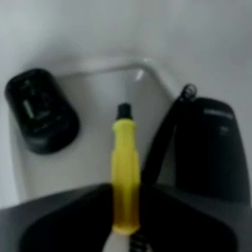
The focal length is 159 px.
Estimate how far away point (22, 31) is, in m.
0.145
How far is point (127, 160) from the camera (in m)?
0.111
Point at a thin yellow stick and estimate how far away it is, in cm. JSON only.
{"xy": [124, 167], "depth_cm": 10.9}
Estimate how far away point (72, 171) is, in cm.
14.4
